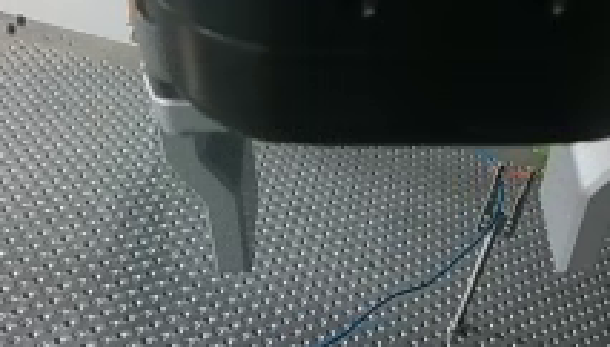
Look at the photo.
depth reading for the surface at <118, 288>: 71 centimetres
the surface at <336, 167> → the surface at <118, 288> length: 32 centimetres
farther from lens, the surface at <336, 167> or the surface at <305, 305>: the surface at <336, 167>
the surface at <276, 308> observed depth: 73 centimetres
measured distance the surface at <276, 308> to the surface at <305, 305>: 3 centimetres
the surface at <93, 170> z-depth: 85 centimetres
